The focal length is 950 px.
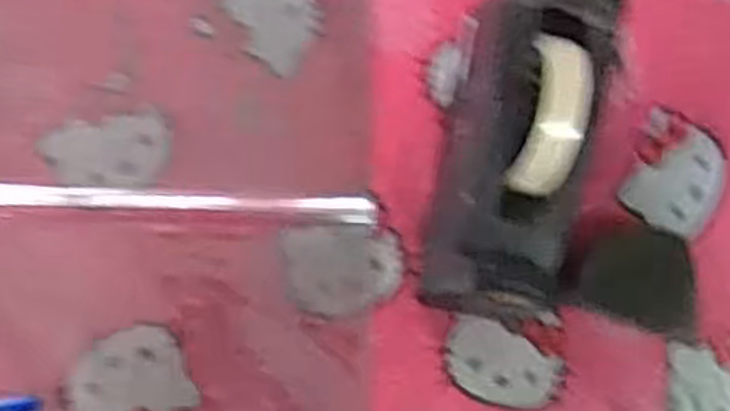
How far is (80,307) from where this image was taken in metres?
0.585

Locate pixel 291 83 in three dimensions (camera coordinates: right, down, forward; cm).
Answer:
(-4.9, -8.0, 62.6)

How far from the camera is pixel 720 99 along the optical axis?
0.681 metres

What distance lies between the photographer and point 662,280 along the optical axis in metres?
0.656

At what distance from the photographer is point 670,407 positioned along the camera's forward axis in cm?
65.3

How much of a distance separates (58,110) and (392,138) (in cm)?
21.7

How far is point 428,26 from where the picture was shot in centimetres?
65.0

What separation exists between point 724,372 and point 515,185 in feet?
0.743

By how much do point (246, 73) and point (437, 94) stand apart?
0.422 ft

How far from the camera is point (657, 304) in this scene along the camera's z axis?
2.150 feet

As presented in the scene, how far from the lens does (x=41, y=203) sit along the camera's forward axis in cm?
58.4

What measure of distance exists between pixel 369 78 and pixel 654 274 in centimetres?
23.2

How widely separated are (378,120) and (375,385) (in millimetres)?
173

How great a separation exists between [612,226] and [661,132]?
0.254 feet

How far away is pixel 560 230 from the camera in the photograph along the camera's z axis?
599 mm

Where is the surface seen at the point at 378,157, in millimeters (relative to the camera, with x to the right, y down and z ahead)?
(8, -32, 633)

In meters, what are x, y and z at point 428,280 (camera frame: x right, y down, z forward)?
(0.041, 0.049, 0.628)

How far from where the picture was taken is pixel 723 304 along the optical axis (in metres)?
0.673
